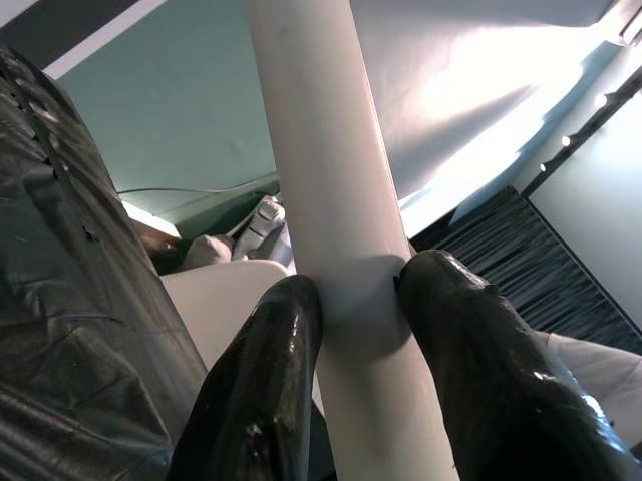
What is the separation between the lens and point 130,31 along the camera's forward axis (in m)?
0.633

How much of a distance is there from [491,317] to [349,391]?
4.6 centimetres

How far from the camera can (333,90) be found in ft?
0.366

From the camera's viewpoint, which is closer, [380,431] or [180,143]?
[380,431]

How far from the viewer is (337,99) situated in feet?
0.365

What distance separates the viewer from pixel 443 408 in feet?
0.235

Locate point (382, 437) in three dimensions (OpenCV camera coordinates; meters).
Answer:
(0.013, 0.047, 0.095)

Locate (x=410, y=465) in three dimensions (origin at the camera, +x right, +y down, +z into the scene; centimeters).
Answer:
(1.9, 5.3, 9.5)

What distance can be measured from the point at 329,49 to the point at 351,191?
4.2 centimetres

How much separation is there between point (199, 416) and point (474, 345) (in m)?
0.044

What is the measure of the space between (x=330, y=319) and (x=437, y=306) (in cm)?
3.1

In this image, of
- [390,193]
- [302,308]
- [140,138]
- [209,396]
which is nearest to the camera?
[209,396]

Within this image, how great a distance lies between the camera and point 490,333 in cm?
6.5

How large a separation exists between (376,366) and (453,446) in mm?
32

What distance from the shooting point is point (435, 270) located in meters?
0.089

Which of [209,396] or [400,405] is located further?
[400,405]

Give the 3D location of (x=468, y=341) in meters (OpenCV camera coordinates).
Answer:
(0.023, 0.017, 0.066)

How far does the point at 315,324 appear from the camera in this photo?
90 mm

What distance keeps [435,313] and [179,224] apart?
42.82 inches

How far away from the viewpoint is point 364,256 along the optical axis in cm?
10.1

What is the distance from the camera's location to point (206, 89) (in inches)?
31.83

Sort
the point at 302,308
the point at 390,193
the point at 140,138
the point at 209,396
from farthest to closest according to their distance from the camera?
the point at 140,138, the point at 390,193, the point at 302,308, the point at 209,396
